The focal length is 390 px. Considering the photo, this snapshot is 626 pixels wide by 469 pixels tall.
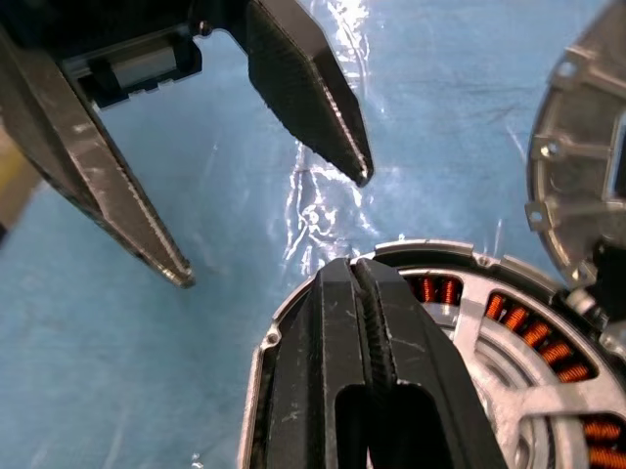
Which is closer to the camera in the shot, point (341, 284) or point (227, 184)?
point (341, 284)

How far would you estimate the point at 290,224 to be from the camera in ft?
0.556

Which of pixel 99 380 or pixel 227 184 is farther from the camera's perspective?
pixel 227 184

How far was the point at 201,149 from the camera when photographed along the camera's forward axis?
204mm

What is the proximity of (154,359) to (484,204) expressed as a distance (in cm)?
14.5

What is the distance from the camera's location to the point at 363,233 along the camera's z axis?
16.3 centimetres

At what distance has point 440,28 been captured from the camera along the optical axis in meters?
0.266

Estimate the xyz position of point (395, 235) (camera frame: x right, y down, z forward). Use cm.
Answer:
(3.6, 0.0, 16.0)

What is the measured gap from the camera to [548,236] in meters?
0.100

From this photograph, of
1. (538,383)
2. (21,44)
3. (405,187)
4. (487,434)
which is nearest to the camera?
(487,434)

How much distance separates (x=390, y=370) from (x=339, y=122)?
0.189 ft

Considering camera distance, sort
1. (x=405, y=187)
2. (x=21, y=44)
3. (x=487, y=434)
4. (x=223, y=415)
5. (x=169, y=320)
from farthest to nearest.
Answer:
1. (x=405, y=187)
2. (x=169, y=320)
3. (x=223, y=415)
4. (x=21, y=44)
5. (x=487, y=434)

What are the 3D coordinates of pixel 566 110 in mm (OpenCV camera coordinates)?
(60, -29, 89)

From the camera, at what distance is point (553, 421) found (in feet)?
0.311

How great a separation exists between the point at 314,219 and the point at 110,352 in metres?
0.094

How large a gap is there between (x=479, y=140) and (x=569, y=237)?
0.354 ft

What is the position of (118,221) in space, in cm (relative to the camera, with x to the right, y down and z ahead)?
(-3.5, -0.3, 7.2)

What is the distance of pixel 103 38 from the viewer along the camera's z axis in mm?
100

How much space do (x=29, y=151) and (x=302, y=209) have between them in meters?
0.111

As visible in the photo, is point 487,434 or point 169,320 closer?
point 487,434

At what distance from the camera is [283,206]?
0.176 metres

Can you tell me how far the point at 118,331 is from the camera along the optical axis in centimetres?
14.2

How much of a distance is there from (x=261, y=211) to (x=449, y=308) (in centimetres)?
9.5
